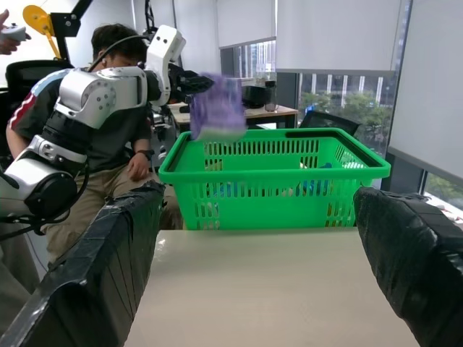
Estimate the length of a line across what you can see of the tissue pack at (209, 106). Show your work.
True size ≈ 11.5 cm
Opposite edges: (189, 107), (243, 105)
Size in the image = √((243 − 189)² + (107 − 105)²) = 54 px
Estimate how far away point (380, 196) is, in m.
0.083
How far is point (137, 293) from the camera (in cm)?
7.7
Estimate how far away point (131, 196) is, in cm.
8.3
